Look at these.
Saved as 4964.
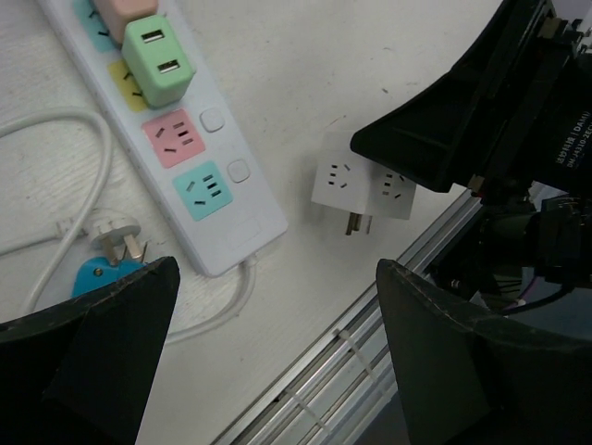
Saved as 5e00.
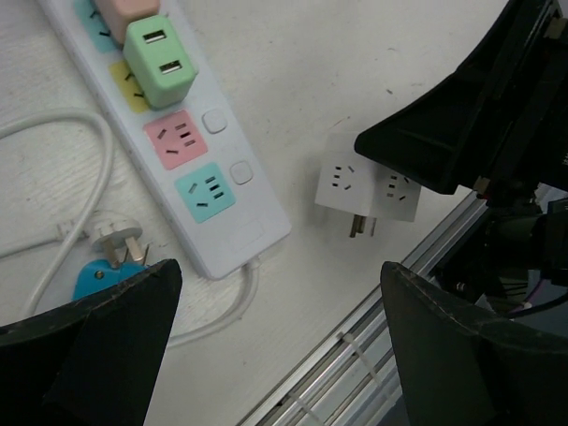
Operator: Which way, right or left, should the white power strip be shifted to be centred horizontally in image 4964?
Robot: right
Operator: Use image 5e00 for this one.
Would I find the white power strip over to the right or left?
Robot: left
